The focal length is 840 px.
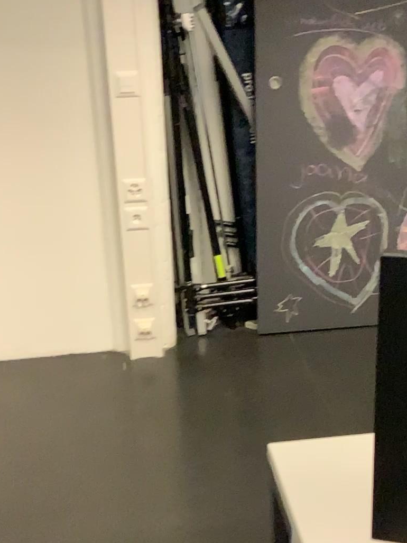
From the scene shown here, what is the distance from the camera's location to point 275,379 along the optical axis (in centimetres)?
319

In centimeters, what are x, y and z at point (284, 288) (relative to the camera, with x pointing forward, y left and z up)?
(356, -34, -7)

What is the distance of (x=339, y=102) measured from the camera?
3.28m

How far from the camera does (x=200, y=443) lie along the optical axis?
2807 millimetres

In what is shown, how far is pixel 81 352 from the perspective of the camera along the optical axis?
3.49 meters

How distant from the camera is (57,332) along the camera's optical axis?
3.46m

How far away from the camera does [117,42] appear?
3.04 metres

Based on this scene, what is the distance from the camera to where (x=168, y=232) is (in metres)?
3.53

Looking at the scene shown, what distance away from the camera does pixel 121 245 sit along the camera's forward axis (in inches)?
129

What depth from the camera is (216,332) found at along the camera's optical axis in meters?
3.61

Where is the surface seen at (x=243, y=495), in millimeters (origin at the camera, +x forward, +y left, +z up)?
(2522, -123, -673)

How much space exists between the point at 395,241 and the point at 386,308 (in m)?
2.63

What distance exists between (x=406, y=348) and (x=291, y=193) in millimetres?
2562

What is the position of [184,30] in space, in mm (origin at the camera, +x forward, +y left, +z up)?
(3428, 75, 970)
